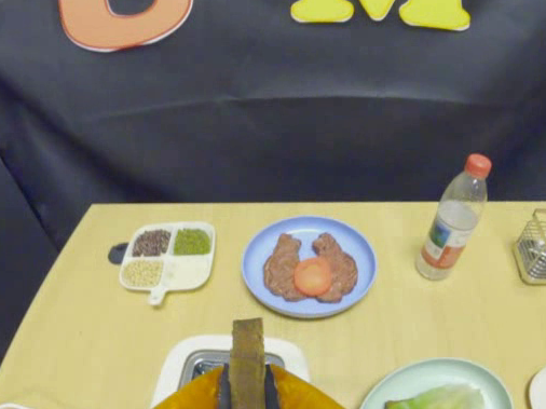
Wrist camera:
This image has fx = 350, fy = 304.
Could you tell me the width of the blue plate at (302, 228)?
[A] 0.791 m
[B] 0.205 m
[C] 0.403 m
[B]
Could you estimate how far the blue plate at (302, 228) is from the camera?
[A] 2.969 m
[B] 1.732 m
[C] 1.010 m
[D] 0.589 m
[D]
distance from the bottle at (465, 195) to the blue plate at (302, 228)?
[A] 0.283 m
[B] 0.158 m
[A]
